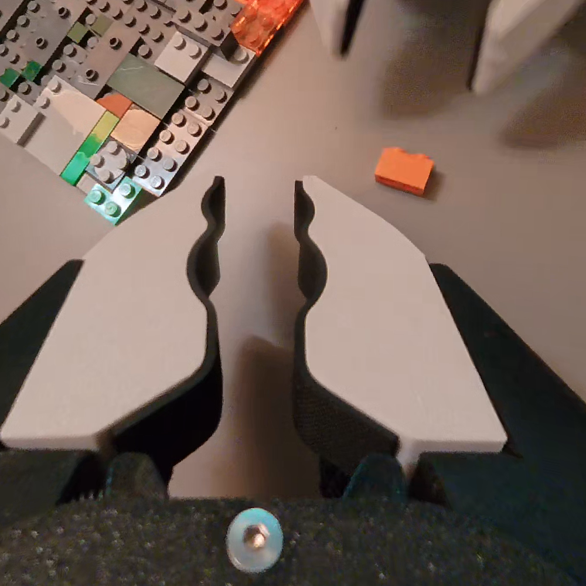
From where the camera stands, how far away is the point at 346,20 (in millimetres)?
121

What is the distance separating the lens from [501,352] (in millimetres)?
81

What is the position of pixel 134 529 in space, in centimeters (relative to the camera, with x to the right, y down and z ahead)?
(-1.7, 2.4, 5.4)

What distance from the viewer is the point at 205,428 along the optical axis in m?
0.079

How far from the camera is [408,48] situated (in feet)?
0.518

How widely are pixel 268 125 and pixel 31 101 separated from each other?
4.15 inches

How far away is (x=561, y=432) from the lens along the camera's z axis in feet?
0.233

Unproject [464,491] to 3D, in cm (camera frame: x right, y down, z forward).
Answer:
(2.0, 2.3, 6.4)

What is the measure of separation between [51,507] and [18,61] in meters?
0.200

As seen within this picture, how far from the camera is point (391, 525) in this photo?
0.185ft

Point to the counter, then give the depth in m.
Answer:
[553, 261], 0.147 m

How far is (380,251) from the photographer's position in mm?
99

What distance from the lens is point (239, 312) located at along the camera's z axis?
0.537 feet
